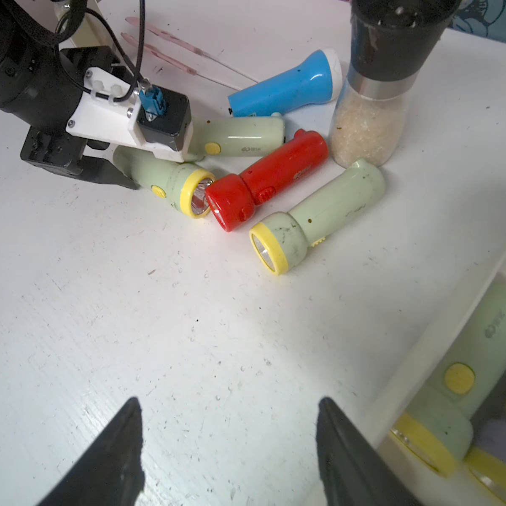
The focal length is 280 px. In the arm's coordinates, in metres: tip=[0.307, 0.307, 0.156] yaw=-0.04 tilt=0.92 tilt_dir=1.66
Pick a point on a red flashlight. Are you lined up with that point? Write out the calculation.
Red flashlight: pixel (235, 194)
Where the gripper would land if lowered straight down: (260, 403)
Gap right in the picture ~ -0.012 m
Gap up in the picture ~ 0.155 m
Picture right, in the arm's axes = (cos(yaw), sin(yaw)) = (cos(-0.04), sin(-0.04)) = (0.999, -0.040)
Picture up, in the arm's axes = (-sin(yaw), cos(yaw)) = (0.040, 0.999)
Move = gap right * picture right + gap up * picture up = -0.012 * (0.999, -0.040) + 0.155 * (0.040, 0.999) = (-0.006, 0.155) m
Goal = tip + move = (0.307, 0.307) + (-0.006, 0.155) = (0.301, 0.462) m
Distance to move = sqrt((-0.006)**2 + 0.155**2) = 0.155 m
Lined up (within 0.02 m)? 0.155 >= 0.02, so no
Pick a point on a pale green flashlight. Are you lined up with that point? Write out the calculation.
Pale green flashlight: pixel (176, 181)
Where the gripper would land if lowered straight down: (260, 403)
Gap right in the picture ~ -0.068 m
Gap up in the picture ~ 0.172 m
Picture right, in the arm's axes = (cos(yaw), sin(yaw)) = (cos(-0.04), sin(-0.04)) = (0.999, -0.040)
Picture up, in the arm's axes = (-sin(yaw), cos(yaw)) = (0.040, 0.999)
Move = gap right * picture right + gap up * picture up = -0.068 * (0.999, -0.040) + 0.172 * (0.040, 0.999) = (-0.061, 0.175) m
Goal = tip + move = (0.307, 0.307) + (-0.061, 0.175) = (0.246, 0.482) m
Distance to move = sqrt((-0.061)**2 + 0.175**2) = 0.185 m
Lined up (within 0.02 m)? 0.185 >= 0.02, so no
